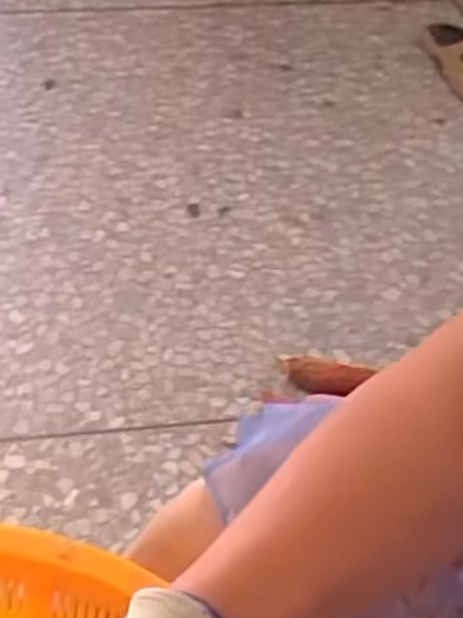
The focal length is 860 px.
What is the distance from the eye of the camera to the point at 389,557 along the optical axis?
33.3 cm

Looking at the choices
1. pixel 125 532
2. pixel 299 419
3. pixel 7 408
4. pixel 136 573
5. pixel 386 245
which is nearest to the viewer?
pixel 299 419

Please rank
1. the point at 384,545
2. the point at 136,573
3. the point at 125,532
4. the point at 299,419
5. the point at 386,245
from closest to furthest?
the point at 384,545 → the point at 299,419 → the point at 136,573 → the point at 125,532 → the point at 386,245

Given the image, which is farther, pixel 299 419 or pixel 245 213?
pixel 245 213

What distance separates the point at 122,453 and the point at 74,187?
0.478m

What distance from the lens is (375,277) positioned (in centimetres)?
122.3

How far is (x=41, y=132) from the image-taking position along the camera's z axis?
1397 mm

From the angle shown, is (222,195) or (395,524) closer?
(395,524)

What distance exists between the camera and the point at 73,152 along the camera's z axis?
1.349 m

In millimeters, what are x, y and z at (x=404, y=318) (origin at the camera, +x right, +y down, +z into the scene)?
(224, 15, 1165)

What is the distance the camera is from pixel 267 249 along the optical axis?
1228mm

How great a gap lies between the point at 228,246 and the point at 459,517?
0.912 m

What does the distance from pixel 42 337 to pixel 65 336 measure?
1.14 inches

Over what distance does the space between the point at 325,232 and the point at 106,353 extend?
398 mm

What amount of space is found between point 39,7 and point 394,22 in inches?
26.86

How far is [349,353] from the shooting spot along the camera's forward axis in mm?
1118

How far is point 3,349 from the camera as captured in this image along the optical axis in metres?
1.048

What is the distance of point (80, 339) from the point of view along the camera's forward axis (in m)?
1.070

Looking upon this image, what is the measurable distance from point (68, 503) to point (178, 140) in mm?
690

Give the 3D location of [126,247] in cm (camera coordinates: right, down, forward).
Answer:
(-14.7, -8.5, 120.8)

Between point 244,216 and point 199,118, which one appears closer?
point 244,216

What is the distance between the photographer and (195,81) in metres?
1.542

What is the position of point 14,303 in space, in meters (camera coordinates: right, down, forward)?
(-0.282, -0.007, 1.107)
